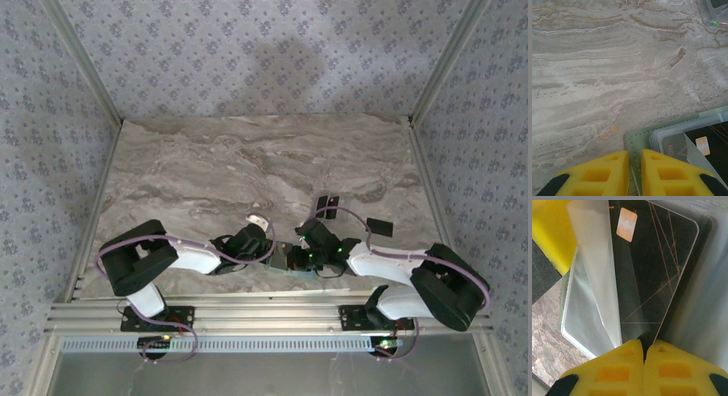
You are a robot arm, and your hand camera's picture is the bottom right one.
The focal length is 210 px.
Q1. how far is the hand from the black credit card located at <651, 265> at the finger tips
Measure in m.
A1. 0.041m

